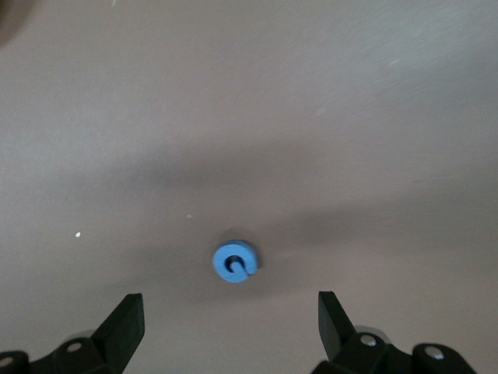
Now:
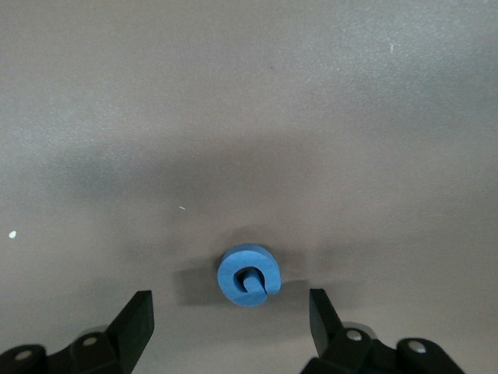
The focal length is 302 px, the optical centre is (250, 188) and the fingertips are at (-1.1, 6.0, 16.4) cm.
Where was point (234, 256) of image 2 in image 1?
[224, 248]
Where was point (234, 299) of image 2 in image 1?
[225, 277]
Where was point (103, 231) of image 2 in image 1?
[136, 231]
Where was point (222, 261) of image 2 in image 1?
[216, 251]
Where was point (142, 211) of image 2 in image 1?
[162, 216]
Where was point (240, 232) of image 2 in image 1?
[234, 228]
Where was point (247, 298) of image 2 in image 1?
[234, 276]
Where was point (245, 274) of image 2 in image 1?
[231, 260]
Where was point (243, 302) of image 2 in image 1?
[231, 278]
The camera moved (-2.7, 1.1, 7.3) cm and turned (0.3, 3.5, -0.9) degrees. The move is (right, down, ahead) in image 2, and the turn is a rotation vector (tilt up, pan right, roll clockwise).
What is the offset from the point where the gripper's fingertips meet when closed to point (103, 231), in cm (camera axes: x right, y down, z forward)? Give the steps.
Same point in image 1: (136, 231)
Lens distortion: small, but the point shifts too little to triangulate reliably
Depth ≈ 16.1 cm
Right of the camera = (x − centre x) × depth ÷ focal length = (103 − 250) × 16.1 ÷ 302 = -7.8 cm
Down from the camera = (y − centre y) × depth ÷ focal length = (231 − 188) × 16.1 ÷ 302 = 2.3 cm
From the fingertips = (right, down, depth) − fingertips = (-7.8, 2.3, 16.1) − (-1.1, 6.0, 16.4) = (-6.7, -3.7, -0.3) cm
If I closed now, would that point be between the fingertips? no
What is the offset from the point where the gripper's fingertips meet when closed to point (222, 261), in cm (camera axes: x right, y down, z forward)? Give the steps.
Same point in image 1: (216, 251)
Lens distortion: small
With the camera's turn undone = (216, 251) rotated by (-0.3, -3.5, 0.9) degrees = (196, 253)
Disparity in x = 196 − 222 = -26 px
Pixels from centre = 196 − 250 = -54 px
Depth = (focal length × move right − pixels from centre × move ahead) ÷ disparity = (302 × (-2.7) − (-54) × 7.3) ÷ (-26) = (-815.4 − (-394.2)) ÷ (-26) = -421.2 ÷ (-26) = 16.2 cm
Right of the camera = (x − centre x) × depth ÷ focal length = (222 − 250) × 16.2 ÷ 302 = -1.5 cm
Down from the camera = (y − centre y) × depth ÷ focal length = (261 − 188) × 16.2 ÷ 302 = 3.9 cm
From the fingertips = (right, down, depth) − fingertips = (-1.5, 3.9, 16.2) − (-1.1, 6.0, 16.4) = (-0.4, -2.1, -0.2) cm
If I closed now, would that point be between the fingertips? no
